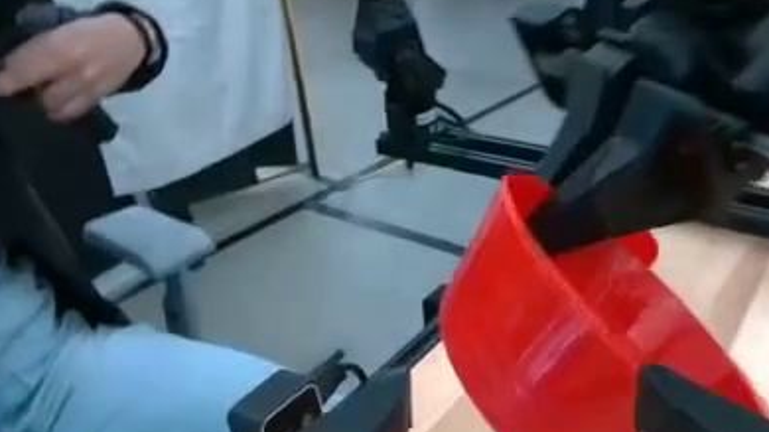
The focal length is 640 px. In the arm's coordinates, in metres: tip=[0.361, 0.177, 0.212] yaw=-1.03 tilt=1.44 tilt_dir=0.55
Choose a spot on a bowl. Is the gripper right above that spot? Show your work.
Bowl: at (582, 346)
Spot straight below the gripper: below the picture
Error right in the picture ≈ 0.016 m
Error up in the picture ≈ 0.028 m
Picture right, in the arm's axes = (cos(yaw), sin(yaw)) = (cos(-1.03), sin(-1.03)) = (0.515, -0.857)
Picture up, in the arm's axes = (-sin(yaw), cos(yaw)) = (0.857, 0.515)
Move = error right * picture right + error up * picture up = 0.016 * (0.515, -0.857) + 0.028 * (0.857, 0.515) = (0.032, 0.001) m
Goal = tip + move = (0.361, 0.177) + (0.032, 0.001) = (0.393, 0.178) m
Length of the move = sqrt(0.032^2 + 0.001^2) = 0.032 m
Lined up (within 0.02 m)? 0.032 >= 0.02, so no
